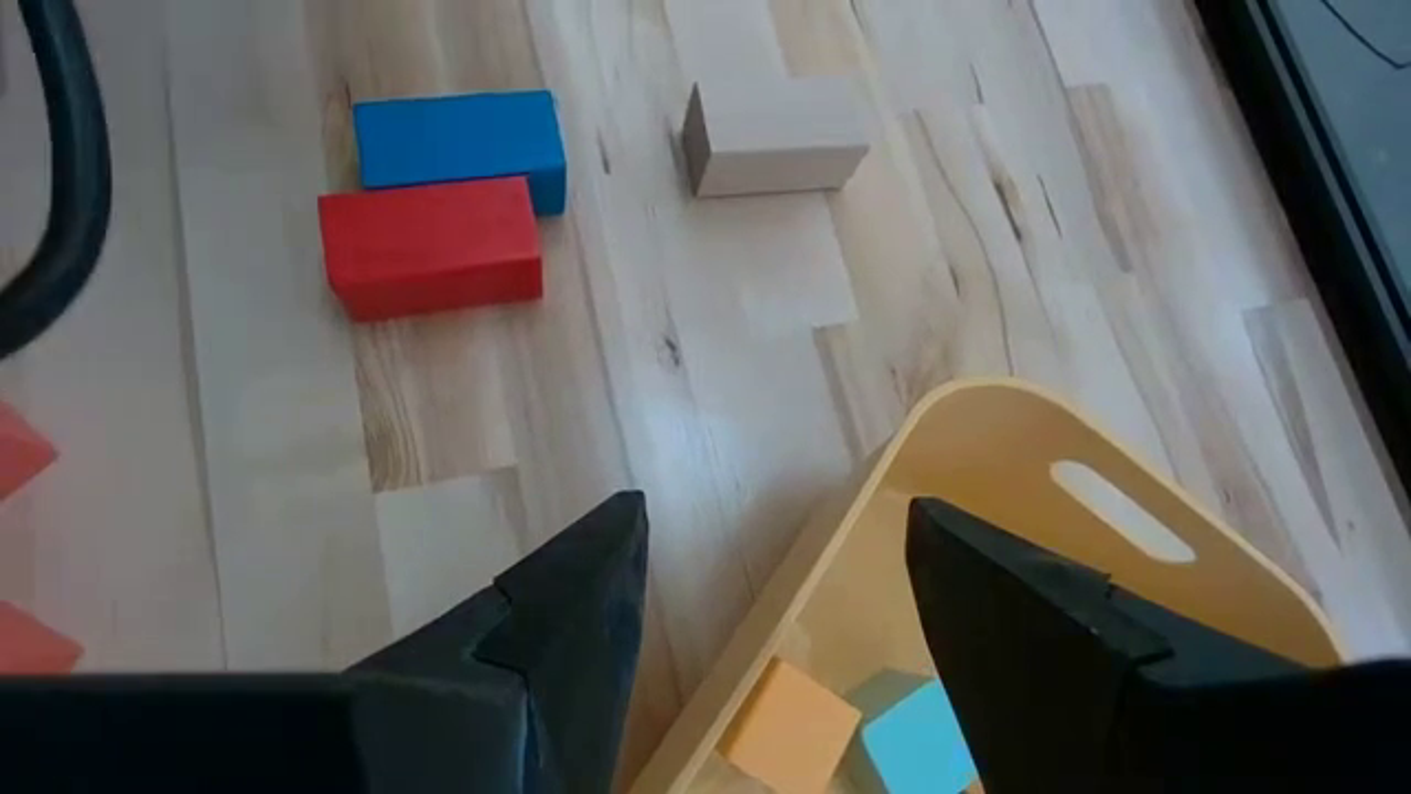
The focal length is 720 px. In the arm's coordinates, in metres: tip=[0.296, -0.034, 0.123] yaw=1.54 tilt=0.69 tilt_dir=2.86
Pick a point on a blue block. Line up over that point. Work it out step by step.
Blue block: at (459, 135)
Where the gripper would land: (669, 577)
Gap right in the image ≈ -0.074 m
Gap up in the image ≈ 0.129 m
Image right, in the arm's axes = (cos(yaw), sin(yaw)) = (cos(1.54), sin(1.54)) = (0.031, 1.000)
Image up, in the arm's axes = (-sin(yaw), cos(yaw)) = (-1.000, 0.031)
Move = gap right × image right + gap up × image up = -0.074 × (0.031, 1.000) + 0.129 × (-1.000, 0.031) = (-0.131, -0.070) m
Target = tip + move = (0.296, -0.034) + (-0.131, -0.070) = (0.165, -0.104) m
Distance to move = √((-0.131)² + (-0.070)²) = 0.149 m
Lined up before the move (within 0.02 m)? 0.149 ≥ 0.02, so no
